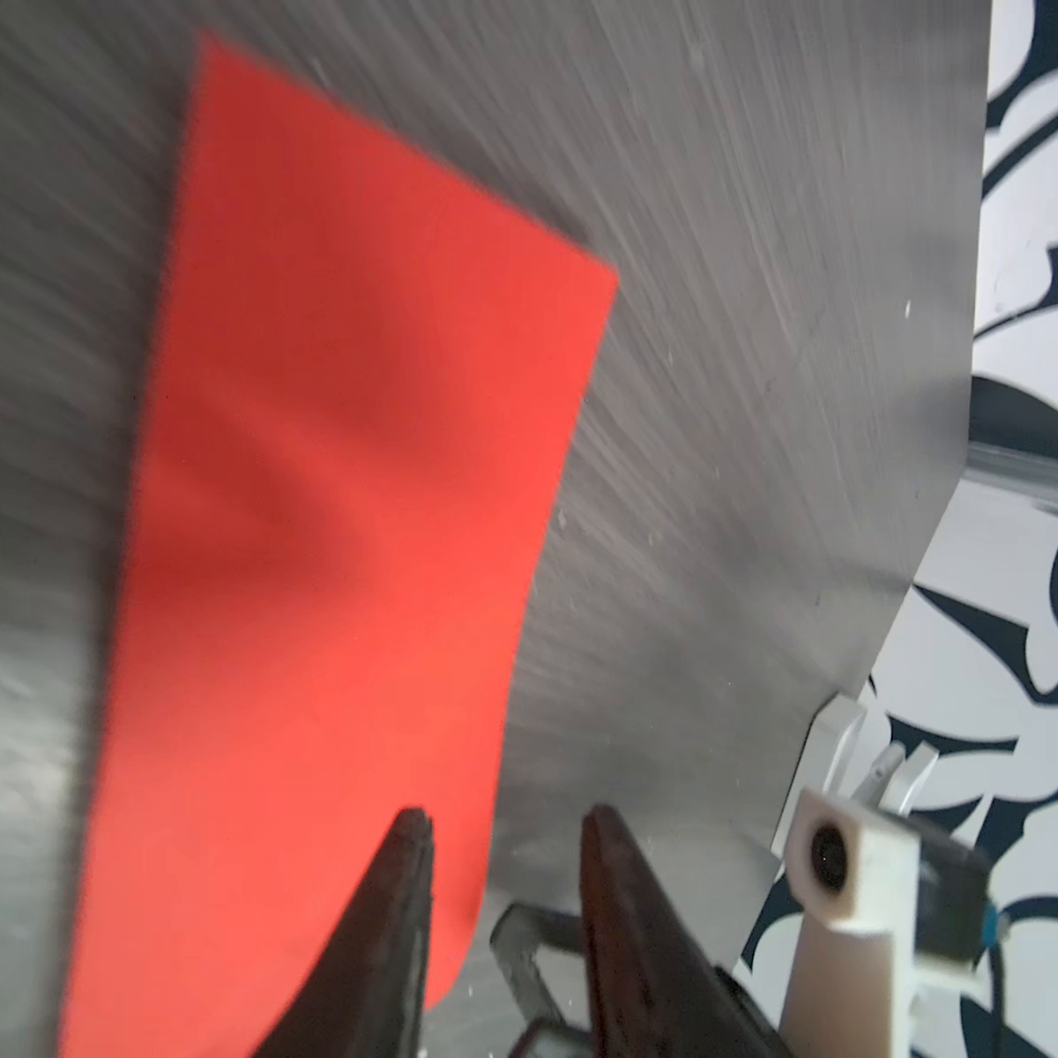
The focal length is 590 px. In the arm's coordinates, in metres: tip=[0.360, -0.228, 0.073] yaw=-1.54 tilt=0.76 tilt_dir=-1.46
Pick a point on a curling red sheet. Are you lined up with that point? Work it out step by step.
Curling red sheet: at (384, 321)
Spot straight below the gripper: (314, 668)
Offset right in the image ≈ 0.023 m
Offset up in the image ≈ 0.068 m
Image right, in the arm's axes = (cos(yaw), sin(yaw)) = (cos(-1.54), sin(-1.54)) = (0.031, -1.000)
Image up, in the arm's axes = (-sin(yaw), cos(yaw)) = (1.000, 0.031)
Move = offset right × image right + offset up × image up = 0.023 × (0.031, -1.000) + 0.068 × (1.000, 0.031) = (0.069, -0.021) m
Target = tip + move = (0.360, -0.228) + (0.069, -0.021) = (0.429, -0.249) m
Distance to move = √(0.069² + (-0.021)²) = 0.072 m
Lined up (within 0.02 m)? 0.072 ≥ 0.02, so no
